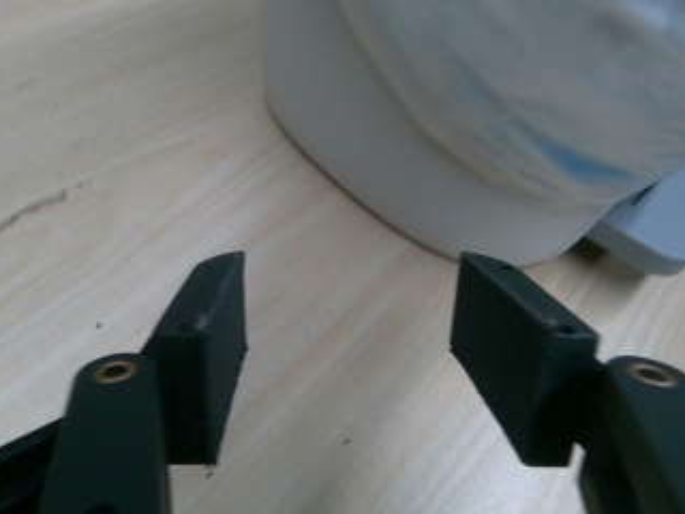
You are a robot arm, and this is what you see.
Question: Let me know the depth of point (356, 266). Use millimeters.
Answer: Approximately 187 millimetres

Question: Checking: how far is point (71, 22) from my camera right now in millimeters?
Answer: Approximately 262 millimetres

Question: Distance of point (602, 395) from the lens in millimeters?
Answer: Approximately 70 millimetres

Question: Who is nearer to the camera, point (110, 116) or point (512, 208)?
Answer: Point (512, 208)

Question: Camera-to-point (521, 52) range in millimeters?
Answer: Approximately 110 millimetres

